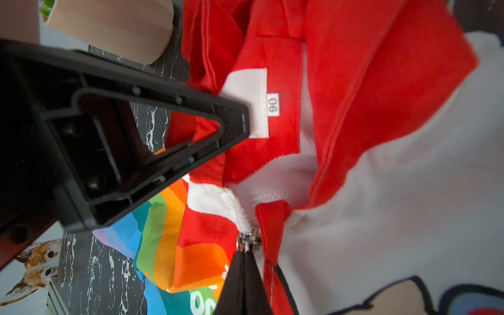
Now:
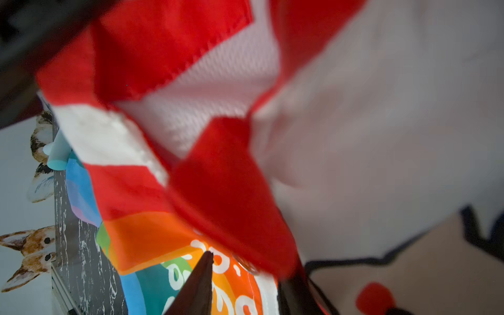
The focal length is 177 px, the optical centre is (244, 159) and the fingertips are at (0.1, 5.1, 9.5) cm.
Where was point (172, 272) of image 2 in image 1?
[193, 299]
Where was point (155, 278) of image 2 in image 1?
[177, 303]
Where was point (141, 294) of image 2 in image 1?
[164, 314]
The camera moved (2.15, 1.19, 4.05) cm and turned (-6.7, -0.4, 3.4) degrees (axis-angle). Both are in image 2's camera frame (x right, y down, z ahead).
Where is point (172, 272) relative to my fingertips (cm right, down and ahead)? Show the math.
Same point in image 1: (193, 299)
Lens distortion: small
With the camera's turn undone = (193, 299) rotated by (6.7, 0.4, -3.4) degrees = (205, 270)
Shift in x = 205 - 172 = 33 px
Pixels from centre = 205 - 244 = -39 px
Depth = (focal length * move right - pixels from centre * move ahead) / shift = (177 * 2.15 - (-39) * 4.05) / 33 = (380.55 - (-157.95)) / 33 = 538.5 / 33 = 16.3 cm
Right of the camera: about -6.7 cm
Down from the camera: about 9.7 cm
From the fingertips = (right, down, depth) - fingertips = (-6.7, 9.7, 16.3) - (0.1, 5.1, 9.5) = (-6.8, 4.6, 6.8) cm
Between the fingers? no
